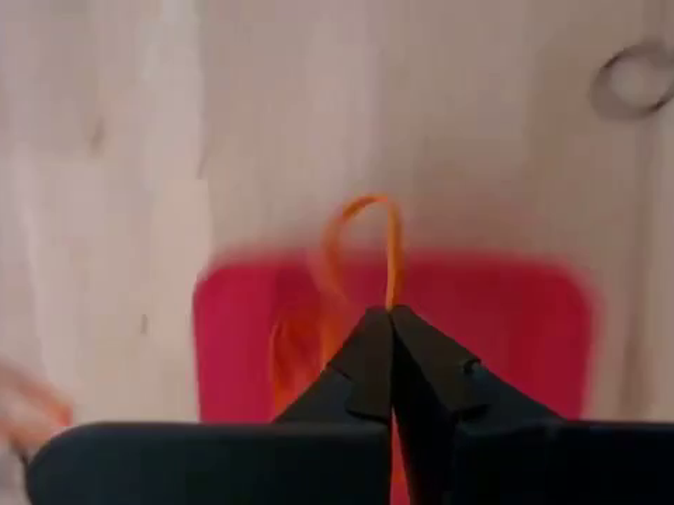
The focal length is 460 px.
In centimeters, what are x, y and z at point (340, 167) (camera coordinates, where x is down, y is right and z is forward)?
(-3.7, 0.2, 20.0)

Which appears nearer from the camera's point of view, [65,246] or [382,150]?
[382,150]

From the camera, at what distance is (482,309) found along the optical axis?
0.203m

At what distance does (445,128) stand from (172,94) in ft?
0.396

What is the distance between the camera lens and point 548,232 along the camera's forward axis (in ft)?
0.638

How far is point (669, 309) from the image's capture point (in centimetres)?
19.4

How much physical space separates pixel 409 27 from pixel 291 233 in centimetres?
10.0

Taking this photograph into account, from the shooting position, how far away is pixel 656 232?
0.621ft

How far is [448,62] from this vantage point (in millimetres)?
188

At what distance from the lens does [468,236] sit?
0.199 m

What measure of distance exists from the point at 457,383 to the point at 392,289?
0.135 m

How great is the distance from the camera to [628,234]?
191mm

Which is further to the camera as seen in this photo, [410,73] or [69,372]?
[69,372]

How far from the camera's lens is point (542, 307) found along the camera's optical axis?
20.0 centimetres

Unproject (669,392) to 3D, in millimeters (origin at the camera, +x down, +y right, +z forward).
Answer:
(63, 150, 200)

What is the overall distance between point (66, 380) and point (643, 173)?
0.942ft

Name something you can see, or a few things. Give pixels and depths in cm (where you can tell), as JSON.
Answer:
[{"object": "thin orange rubber band", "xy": [364, 253]}, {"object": "red basket", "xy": [525, 337], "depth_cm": 20.3}]
